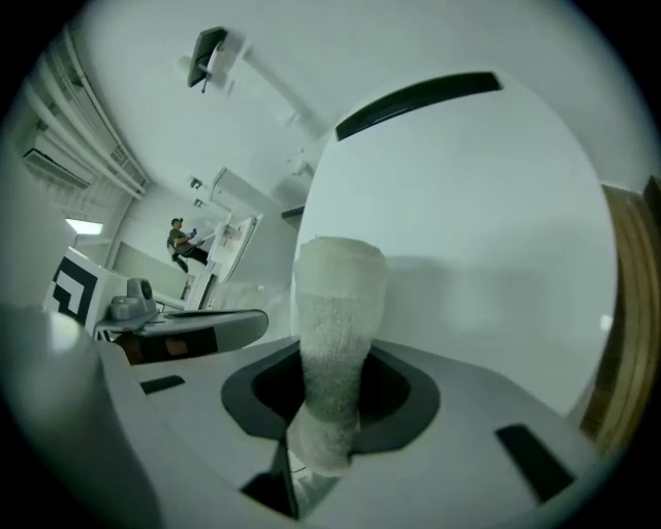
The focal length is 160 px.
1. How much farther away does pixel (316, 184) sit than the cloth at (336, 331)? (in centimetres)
20.8 cm
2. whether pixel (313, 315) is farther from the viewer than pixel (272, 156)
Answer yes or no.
No
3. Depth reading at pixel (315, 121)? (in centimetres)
51.1 cm
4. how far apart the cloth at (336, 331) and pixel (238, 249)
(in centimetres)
91.1 cm
